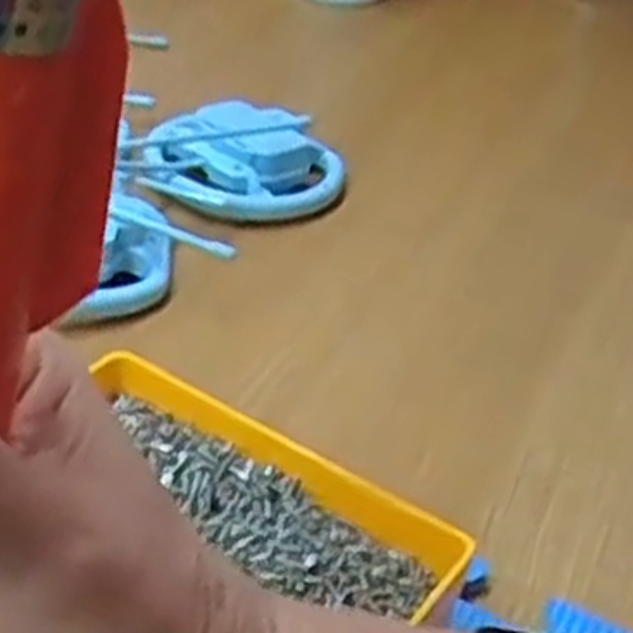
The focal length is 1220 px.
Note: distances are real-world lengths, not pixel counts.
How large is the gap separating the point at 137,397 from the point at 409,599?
12.1 centimetres

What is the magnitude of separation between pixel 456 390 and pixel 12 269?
1.174 feet

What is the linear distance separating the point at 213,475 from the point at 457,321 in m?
0.183

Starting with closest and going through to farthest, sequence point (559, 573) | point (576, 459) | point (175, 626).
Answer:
point (175, 626), point (559, 573), point (576, 459)

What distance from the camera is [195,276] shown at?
21.87 inches

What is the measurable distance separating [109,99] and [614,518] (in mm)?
347

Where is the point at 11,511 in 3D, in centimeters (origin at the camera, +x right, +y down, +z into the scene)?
(-4.7, 3.0, 18.8)

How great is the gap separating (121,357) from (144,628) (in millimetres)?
239

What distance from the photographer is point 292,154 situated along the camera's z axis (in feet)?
2.083

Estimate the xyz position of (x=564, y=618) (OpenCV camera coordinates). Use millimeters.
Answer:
(81, 99, 415)

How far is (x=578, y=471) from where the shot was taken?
497 mm

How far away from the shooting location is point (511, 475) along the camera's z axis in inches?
19.14

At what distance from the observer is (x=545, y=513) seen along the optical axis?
47.5 centimetres

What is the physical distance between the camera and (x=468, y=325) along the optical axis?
55.7 cm

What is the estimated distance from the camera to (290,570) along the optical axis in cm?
38.7

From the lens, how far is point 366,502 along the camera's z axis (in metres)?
0.407

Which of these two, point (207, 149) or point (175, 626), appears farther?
point (207, 149)

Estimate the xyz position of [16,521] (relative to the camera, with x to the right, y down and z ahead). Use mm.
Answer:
(-47, 32, 189)

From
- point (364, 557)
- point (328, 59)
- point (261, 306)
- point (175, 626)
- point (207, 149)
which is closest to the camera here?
point (175, 626)

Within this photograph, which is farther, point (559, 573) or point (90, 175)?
point (559, 573)

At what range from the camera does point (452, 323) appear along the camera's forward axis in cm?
55.5

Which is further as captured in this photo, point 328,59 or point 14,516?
point 328,59

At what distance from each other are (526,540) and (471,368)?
0.099m
